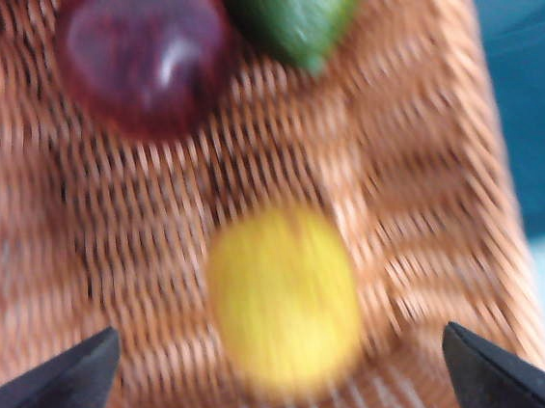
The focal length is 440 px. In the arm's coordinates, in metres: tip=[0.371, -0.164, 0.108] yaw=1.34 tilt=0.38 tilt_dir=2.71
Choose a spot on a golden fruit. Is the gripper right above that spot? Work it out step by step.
Golden fruit: at (285, 300)
Spot straight below the gripper: (279, 318)
Gap right in the picture ≈ 0.002 m
Gap up in the picture ≈ 0.006 m
Picture right, in the arm's axes = (cos(yaw), sin(yaw)) = (cos(1.34), sin(1.34)) = (0.229, 0.973)
Picture up, in the arm's axes = (-sin(yaw), cos(yaw)) = (-0.973, 0.229)
Move = gap right * picture right + gap up * picture up = 0.002 * (0.229, 0.973) + 0.006 * (-0.973, 0.229) = (-0.005, 0.003) m
Goal = tip + move = (0.371, -0.164) + (-0.005, 0.003) = (0.366, -0.161) m
Distance to move = sqrt((-0.005)^2 + 0.003^2) = 0.006 m
Lined up (within 0.02 m)? 0.006 < 0.02, so yes
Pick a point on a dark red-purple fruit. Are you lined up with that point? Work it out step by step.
Dark red-purple fruit: at (146, 63)
Spot straight below the gripper: (279, 318)
Gap right in the picture ≈ -0.042 m
Gap up in the picture ≈ 0.083 m
Picture right, in the arm's axes = (cos(yaw), sin(yaw)) = (cos(1.34), sin(1.34)) = (0.229, 0.973)
Picture up, in the arm's axes = (-sin(yaw), cos(yaw)) = (-0.973, 0.229)
Move = gap right * picture right + gap up * picture up = -0.042 * (0.229, 0.973) + 0.083 * (-0.973, 0.229) = (-0.090, -0.022) m
Goal = tip + move = (0.371, -0.164) + (-0.090, -0.022) = (0.281, -0.186) m
Distance to move = sqrt((-0.090)^2 + (-0.022)^2) = 0.093 m
Lined up (within 0.02 m)? 0.093 >= 0.02, so no
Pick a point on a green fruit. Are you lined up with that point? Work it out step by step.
Green fruit: at (295, 23)
Spot straight below the gripper: (279, 318)
Gap right in the picture ≈ 0.007 m
Gap up in the picture ≈ 0.103 m
Picture right, in the arm's axes = (cos(yaw), sin(yaw)) = (cos(1.34), sin(1.34)) = (0.229, 0.973)
Picture up, in the arm's axes = (-sin(yaw), cos(yaw)) = (-0.973, 0.229)
Move = gap right * picture right + gap up * picture up = 0.007 * (0.229, 0.973) + 0.103 * (-0.973, 0.229) = (-0.099, 0.030) m
Goal = tip + move = (0.371, -0.164) + (-0.099, 0.030) = (0.272, -0.134) m
Distance to move = sqrt((-0.099)^2 + 0.030^2) = 0.103 m
Lined up (within 0.02 m)? 0.103 >= 0.02, so no
